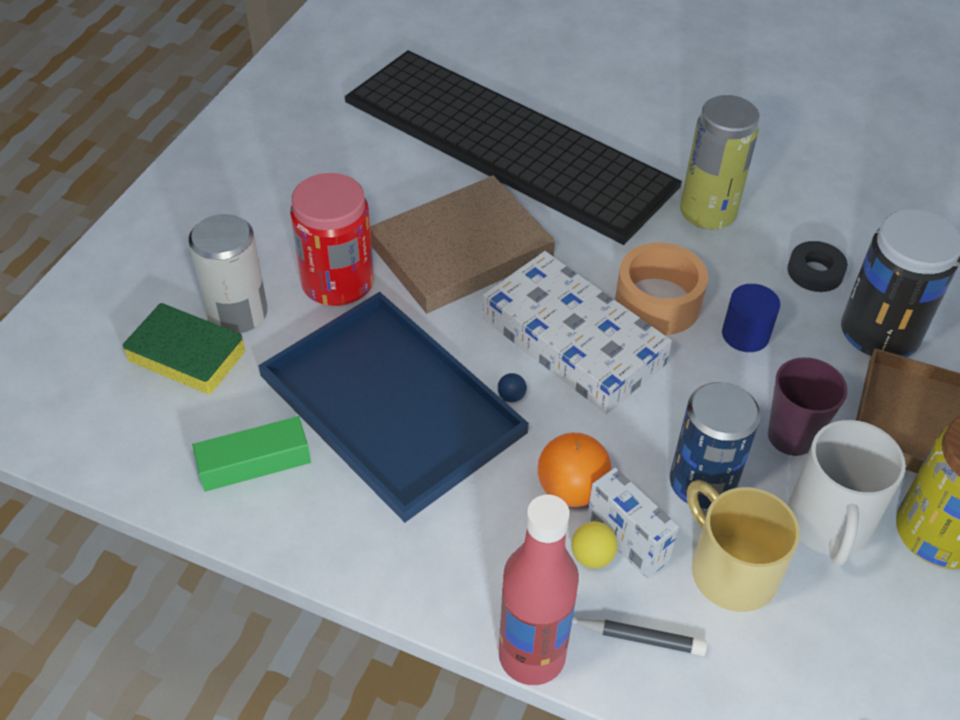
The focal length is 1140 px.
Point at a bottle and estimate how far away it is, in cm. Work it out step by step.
Position in the image: (538, 597)
Opposite edges: (502, 587), (576, 593)
Size in the image = sqrt((576 - 502)^2 + (593 - 587)^2) = 74 px
Actual size: about 5.7 cm
Distance from the camera = focal length * actual size / size in the image = 1140 * 5.7 / 74 = 87.8 cm
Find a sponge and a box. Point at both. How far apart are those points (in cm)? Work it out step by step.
Sponge: pixel (184, 348), depth: about 118.5 cm
Box: pixel (459, 243), depth: about 129.1 cm
Offset in the image plane: about 30.9 cm
Depth offset = 129.1 - 118.5 = 10.6 cm
Distance = sqrt(offset in the image plane^2 + depth offset^2) = sqrt(30.9^2 + 10.6^2) = 32.7 cm
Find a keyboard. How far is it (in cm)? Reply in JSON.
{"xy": [516, 145], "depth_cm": 142.0}
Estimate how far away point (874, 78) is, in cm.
154.9
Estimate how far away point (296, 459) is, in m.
1.115
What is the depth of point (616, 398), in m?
1.167
